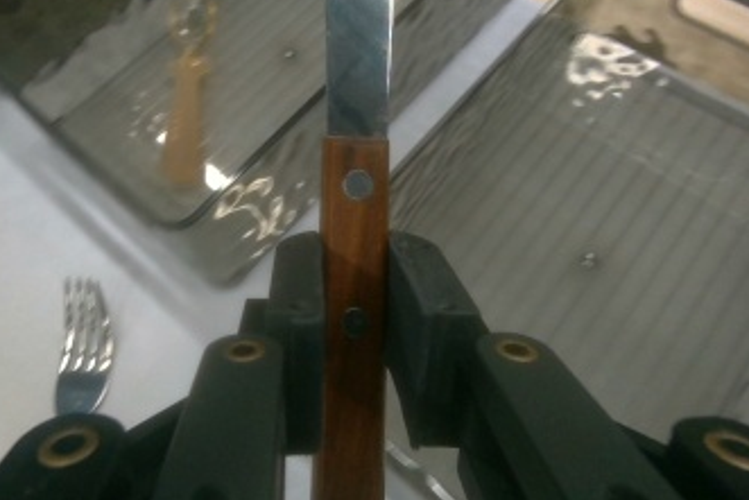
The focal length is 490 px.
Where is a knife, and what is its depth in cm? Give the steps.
Pixel: (354, 179)
Opposite edges: (322, 236), (385, 238)
Apparent size = √((385 − 322)² + (238 − 236)²) = 63 px
Actual size ≈ 1.1 cm
Depth = focal length × actual size / apparent size = 490 × 1.1 / 63 = 8.6 cm
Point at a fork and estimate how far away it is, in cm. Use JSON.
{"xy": [89, 342], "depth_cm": 23.0}
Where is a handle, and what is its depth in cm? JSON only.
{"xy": [182, 159], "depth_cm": 26.0}
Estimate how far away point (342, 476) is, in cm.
8.6
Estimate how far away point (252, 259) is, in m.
0.23
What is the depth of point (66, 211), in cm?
26.0
